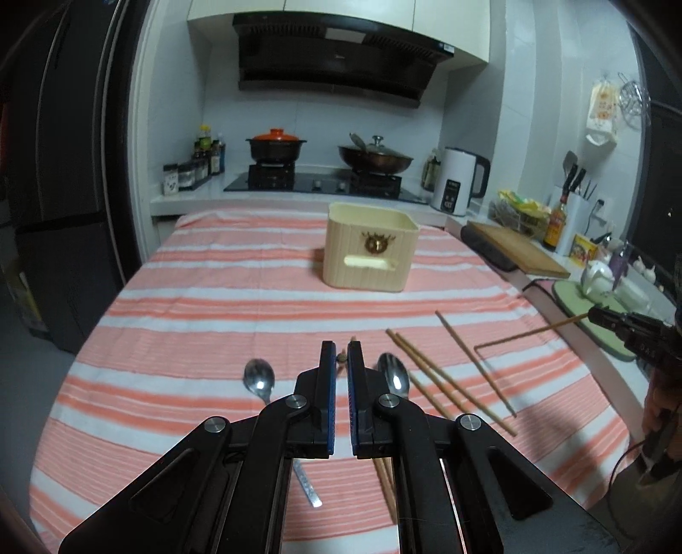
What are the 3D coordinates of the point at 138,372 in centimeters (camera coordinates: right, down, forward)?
(-25.5, 11.5, 25.0)

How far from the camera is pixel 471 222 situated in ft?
2.441

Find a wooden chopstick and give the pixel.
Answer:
(341, 357)

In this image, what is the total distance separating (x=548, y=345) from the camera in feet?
1.225

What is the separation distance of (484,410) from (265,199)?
74.8 centimetres

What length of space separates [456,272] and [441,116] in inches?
43.39

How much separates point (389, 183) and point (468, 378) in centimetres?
88.9

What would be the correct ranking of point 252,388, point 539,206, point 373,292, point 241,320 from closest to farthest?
point 252,388, point 241,320, point 373,292, point 539,206

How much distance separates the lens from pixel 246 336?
34.5 centimetres

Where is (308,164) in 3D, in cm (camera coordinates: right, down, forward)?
(-15.3, -60.5, 125.0)

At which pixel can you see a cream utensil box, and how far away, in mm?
[369,252], 443 mm

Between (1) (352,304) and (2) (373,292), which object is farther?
(2) (373,292)

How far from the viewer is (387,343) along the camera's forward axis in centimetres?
36.7

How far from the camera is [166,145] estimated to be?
70.4 cm

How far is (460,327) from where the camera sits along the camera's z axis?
1.354 feet

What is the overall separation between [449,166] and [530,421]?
821mm

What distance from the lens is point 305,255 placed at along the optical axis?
0.568 meters

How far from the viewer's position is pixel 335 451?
0.222m
